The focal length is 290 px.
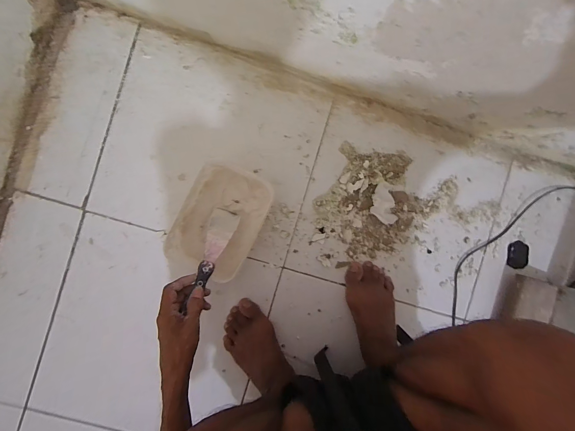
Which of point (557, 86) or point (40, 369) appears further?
point (40, 369)

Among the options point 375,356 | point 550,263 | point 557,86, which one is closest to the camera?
point 557,86

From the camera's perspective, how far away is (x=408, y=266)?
60.8 centimetres

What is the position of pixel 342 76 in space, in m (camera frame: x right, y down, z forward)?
(0.103, -0.259, 0.545)

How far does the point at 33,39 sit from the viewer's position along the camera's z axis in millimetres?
530

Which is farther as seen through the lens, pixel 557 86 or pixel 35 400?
pixel 35 400

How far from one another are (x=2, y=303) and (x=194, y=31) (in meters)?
0.653

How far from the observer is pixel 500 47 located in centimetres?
36.2

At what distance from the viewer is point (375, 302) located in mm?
581

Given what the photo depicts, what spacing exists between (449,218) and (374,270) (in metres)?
0.194

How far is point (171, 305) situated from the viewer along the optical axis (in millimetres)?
443

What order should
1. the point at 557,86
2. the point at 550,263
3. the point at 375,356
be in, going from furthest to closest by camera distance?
1. the point at 550,263
2. the point at 375,356
3. the point at 557,86

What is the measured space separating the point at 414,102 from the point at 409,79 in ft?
0.296

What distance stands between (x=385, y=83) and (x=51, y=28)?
62.5cm

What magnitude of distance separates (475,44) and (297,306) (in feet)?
1.676

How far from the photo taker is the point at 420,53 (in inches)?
16.56

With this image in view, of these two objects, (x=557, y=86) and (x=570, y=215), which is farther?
(x=570, y=215)

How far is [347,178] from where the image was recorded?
58.6cm

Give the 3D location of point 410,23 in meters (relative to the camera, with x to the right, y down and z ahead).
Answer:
(0.156, -0.243, 0.371)

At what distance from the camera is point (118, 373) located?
0.613m

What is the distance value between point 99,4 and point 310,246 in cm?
61.3

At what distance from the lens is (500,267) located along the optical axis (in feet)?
2.015

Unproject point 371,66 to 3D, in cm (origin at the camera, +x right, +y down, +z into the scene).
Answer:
(14.0, -24.7, 48.7)
